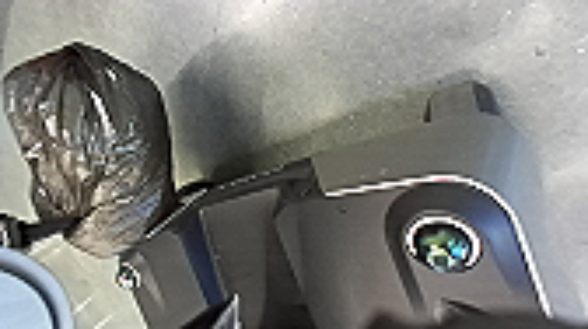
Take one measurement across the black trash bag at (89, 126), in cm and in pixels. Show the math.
True size: about 33.5 cm
Endpoints: (66, 46), (125, 247)
Size in pixels = sqrt((125 - 66)^2 + (247 - 46)^2) = 209 px
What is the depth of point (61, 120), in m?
0.45
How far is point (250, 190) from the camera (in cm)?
45.2
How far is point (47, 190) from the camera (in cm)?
50.5
